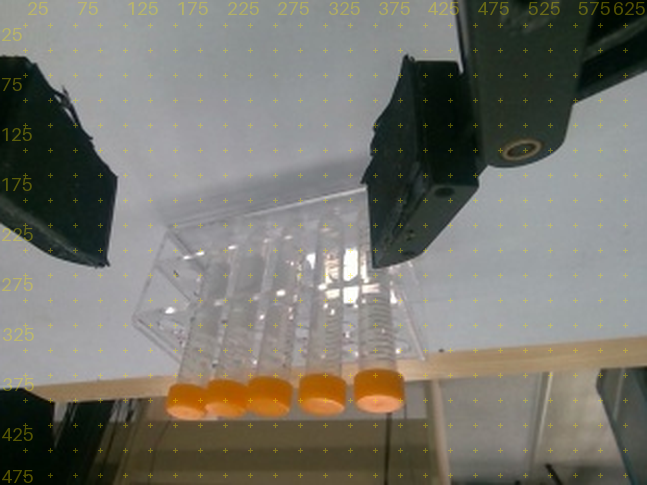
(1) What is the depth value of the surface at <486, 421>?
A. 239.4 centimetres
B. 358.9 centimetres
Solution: A.
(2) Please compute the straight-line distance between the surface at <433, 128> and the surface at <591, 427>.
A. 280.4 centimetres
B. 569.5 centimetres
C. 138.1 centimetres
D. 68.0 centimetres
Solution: A.
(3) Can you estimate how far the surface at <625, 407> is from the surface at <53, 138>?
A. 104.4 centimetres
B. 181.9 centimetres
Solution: B.
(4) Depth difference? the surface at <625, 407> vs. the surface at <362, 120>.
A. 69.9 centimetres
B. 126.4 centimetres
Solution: B.
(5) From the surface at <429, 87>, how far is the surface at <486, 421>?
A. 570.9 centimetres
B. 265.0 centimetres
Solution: B.
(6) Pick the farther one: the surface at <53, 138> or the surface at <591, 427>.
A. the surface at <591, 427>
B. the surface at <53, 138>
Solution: A.
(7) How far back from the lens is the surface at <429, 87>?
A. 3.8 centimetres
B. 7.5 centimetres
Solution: B.
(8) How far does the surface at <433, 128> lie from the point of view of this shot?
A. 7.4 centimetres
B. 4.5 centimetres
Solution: A.
